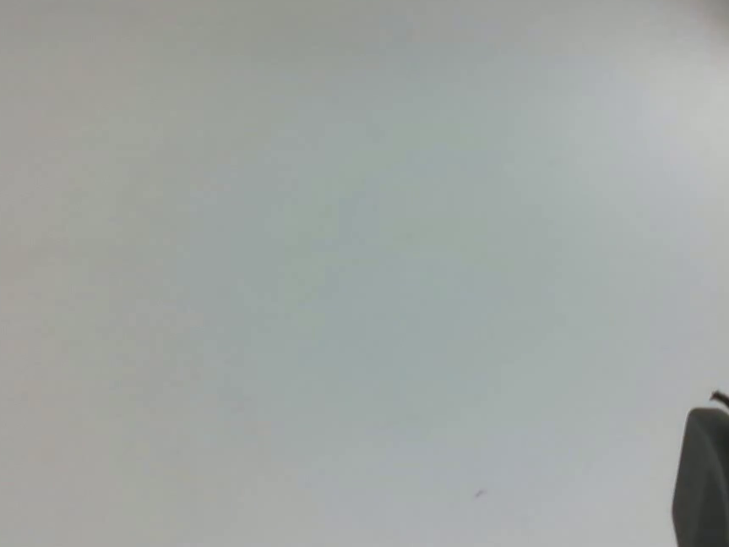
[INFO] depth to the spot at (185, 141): 19.7 cm
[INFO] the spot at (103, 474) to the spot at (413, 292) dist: 9.3 cm
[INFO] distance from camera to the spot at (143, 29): 19.2 cm
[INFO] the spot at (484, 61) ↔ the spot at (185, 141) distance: 8.7 cm
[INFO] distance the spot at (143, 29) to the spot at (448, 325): 11.2 cm
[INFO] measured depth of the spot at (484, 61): 22.0 cm
